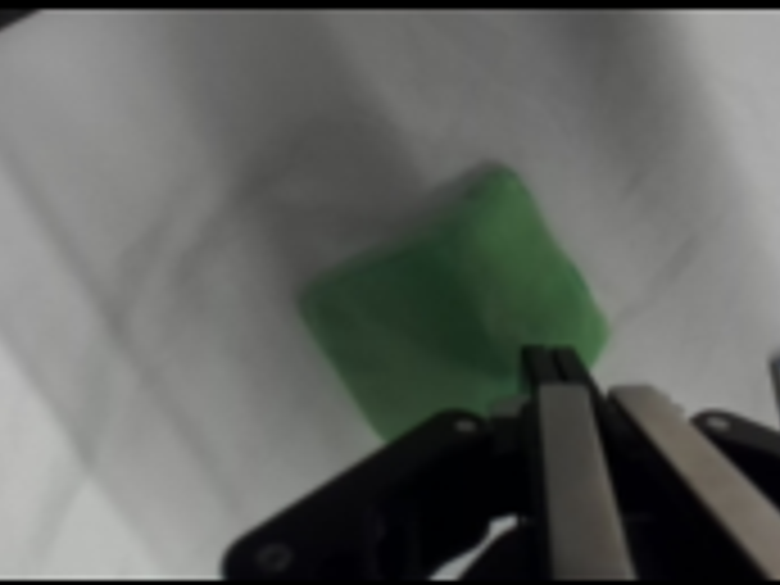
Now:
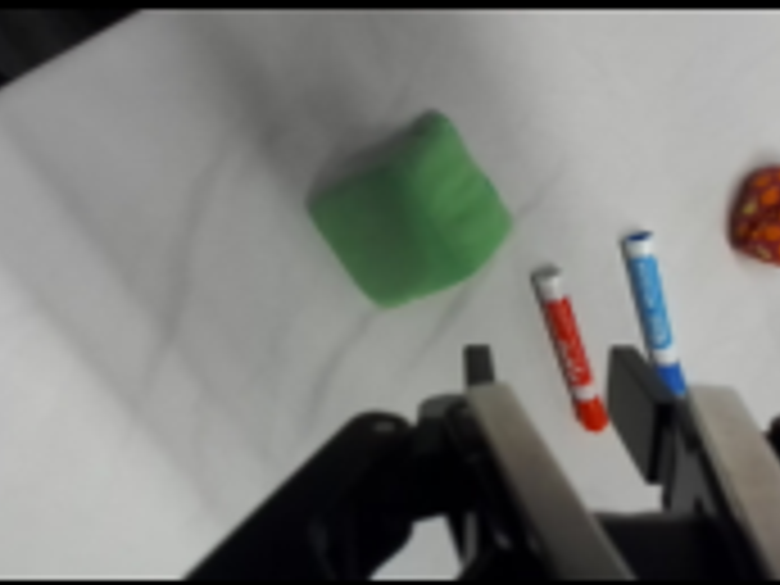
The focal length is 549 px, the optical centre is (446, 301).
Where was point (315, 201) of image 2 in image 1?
[312, 292]
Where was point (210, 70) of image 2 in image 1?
[168, 96]
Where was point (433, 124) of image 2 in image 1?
[493, 182]
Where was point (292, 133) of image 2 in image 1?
[283, 192]
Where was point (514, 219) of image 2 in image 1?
[612, 327]
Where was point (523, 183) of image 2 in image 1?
[628, 275]
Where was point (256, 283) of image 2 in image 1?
[217, 407]
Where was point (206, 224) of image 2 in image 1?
[149, 319]
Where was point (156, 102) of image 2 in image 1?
[86, 140]
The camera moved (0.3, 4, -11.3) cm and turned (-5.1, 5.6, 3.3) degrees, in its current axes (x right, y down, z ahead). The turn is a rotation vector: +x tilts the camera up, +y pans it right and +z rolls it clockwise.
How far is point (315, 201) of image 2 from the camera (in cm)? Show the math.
In image 1: (312, 292)
Lens distortion: small
Without the rotation = (312, 292) rotated by (5.1, -5.6, -3.3) degrees = (251, 252)
Disparity in x = 251 - 315 = -64 px
Pixels from centre = 251 - 446 = -195 px
Depth = (focal length × move right - pixels from centre × move ahead) / disparity = (549 × 0.3 - (-195) × (-11.3)) / (-64) = (164.7 - 2203.5) / (-64) = -2038.8 / (-64) = 31.9 cm
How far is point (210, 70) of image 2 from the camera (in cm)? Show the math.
In image 1: (168, 96)
Lens distortion: small
Without the rotation = (168, 96) rotated by (5.1, -5.6, -3.3) degrees = (70, 44)
Disparity in x = 70 - 210 = -140 px
Pixels from centre = 70 - 446 = -376 px
Depth = (focal length × move right - pixels from centre × move ahead) / disparity = (549 × 0.3 - (-376) × (-11.3)) / (-140) = (164.7 - 4248.8) / (-140) = -4084.1 / (-140) = 29.2 cm
